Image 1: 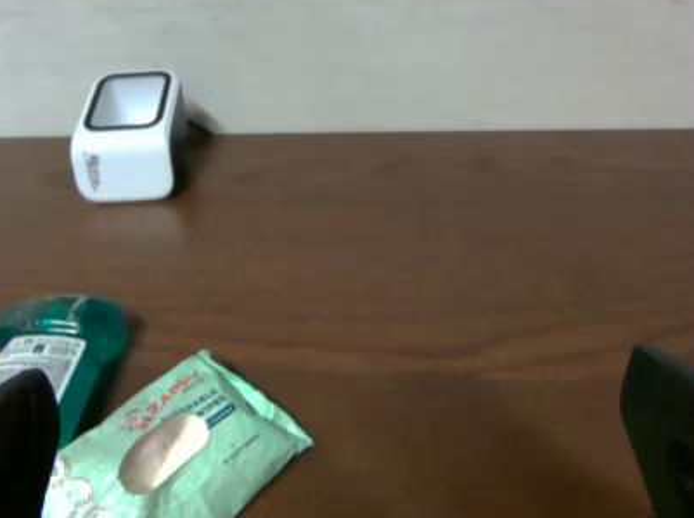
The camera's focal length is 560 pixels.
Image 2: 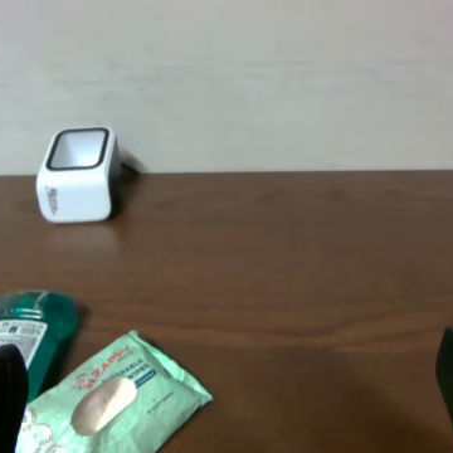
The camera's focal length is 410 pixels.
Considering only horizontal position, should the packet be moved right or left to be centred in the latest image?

Right

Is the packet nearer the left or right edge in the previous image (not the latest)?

Left

